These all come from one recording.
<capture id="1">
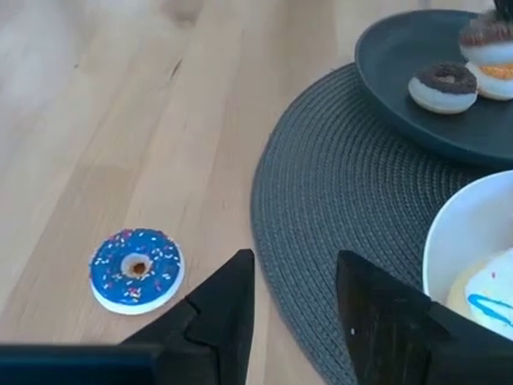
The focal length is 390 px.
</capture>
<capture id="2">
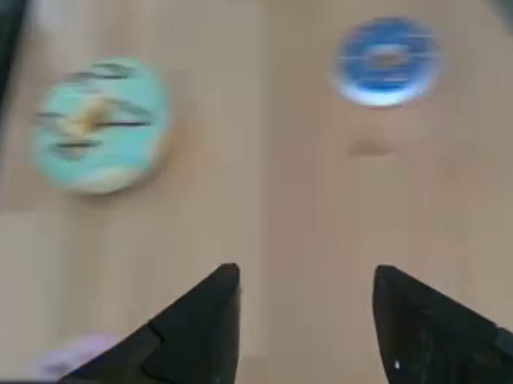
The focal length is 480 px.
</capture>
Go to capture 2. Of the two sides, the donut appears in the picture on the left.
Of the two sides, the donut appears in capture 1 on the left.
